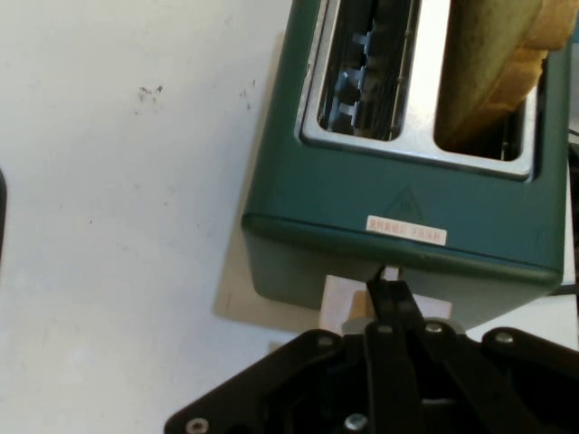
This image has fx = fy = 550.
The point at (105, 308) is 0.0 inches above the work surface.
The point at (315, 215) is 6.2 inches above the work surface.
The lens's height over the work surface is 13.9 inches.
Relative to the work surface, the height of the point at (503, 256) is 6.2 inches.
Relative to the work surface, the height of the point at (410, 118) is 6.2 inches.
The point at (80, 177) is 0.0 inches above the work surface.
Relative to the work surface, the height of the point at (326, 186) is 6.2 inches.
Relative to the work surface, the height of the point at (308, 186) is 6.2 inches.
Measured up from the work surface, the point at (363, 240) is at 6.1 inches.
